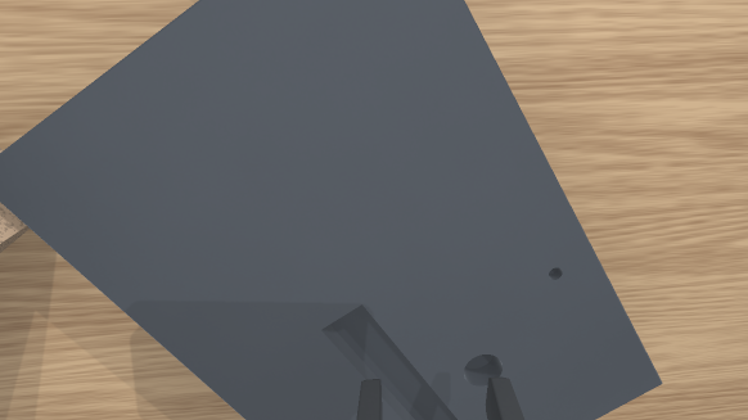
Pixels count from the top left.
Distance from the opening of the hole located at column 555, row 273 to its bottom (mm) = 4 millimetres
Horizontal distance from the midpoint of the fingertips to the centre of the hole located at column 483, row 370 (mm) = 31 millimetres
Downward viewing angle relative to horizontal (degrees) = 68 degrees
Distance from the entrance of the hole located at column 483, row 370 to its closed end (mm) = 9 millimetres
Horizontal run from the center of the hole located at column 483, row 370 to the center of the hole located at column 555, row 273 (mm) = 41 millimetres
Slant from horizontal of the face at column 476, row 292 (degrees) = 0 degrees
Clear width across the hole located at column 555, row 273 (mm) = 4 millimetres
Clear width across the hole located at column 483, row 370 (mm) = 13 millimetres
